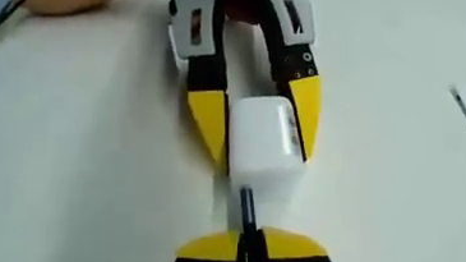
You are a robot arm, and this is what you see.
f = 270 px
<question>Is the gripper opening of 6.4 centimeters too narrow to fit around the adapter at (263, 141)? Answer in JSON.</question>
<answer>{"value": false}</answer>
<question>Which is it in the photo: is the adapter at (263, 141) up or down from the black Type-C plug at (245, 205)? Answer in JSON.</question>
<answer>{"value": "up"}</answer>
